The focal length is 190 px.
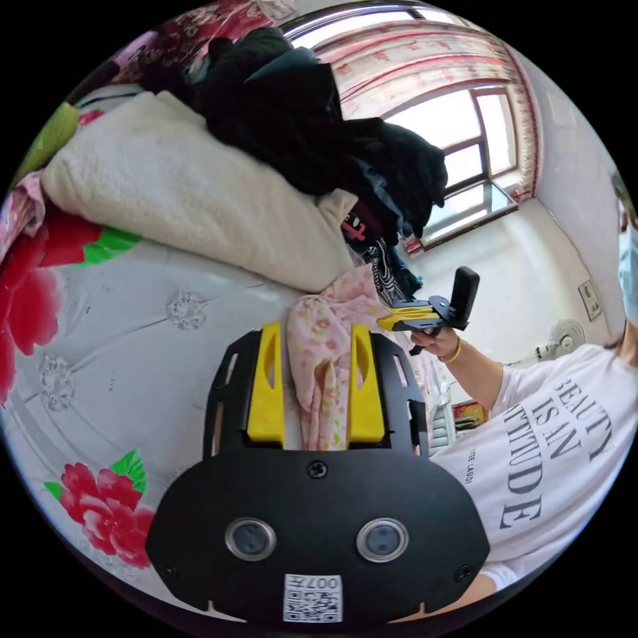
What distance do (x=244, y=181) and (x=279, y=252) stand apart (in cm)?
11.5

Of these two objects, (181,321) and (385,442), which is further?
(181,321)

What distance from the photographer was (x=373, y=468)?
46 mm

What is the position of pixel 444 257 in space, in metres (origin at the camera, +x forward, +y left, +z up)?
(1.831, -1.456, 0.793)

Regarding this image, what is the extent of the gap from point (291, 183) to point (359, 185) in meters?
0.177

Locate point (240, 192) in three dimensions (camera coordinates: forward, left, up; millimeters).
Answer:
(182, 97, 161)

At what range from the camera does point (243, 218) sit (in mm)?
175

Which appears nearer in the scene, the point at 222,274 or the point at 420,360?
the point at 222,274

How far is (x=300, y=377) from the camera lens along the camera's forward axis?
0.185m

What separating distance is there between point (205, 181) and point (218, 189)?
1.8cm

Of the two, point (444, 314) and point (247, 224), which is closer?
point (247, 224)

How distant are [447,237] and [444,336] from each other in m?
2.014

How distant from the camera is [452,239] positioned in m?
1.766

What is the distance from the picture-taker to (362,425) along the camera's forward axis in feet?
0.212

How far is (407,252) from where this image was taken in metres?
1.988

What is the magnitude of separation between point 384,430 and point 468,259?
96.27 inches

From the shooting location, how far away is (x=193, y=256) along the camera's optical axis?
14.7cm

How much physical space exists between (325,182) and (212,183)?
11.26 inches

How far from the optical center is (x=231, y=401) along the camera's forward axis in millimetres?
70

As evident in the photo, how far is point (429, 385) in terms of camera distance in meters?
1.034

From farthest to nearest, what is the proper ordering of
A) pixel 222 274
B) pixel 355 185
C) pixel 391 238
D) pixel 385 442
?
pixel 391 238 → pixel 355 185 → pixel 222 274 → pixel 385 442

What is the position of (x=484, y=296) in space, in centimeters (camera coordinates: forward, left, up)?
(155.4, -176.8, 30.8)

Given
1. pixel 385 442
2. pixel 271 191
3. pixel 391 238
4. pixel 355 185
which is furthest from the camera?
pixel 391 238
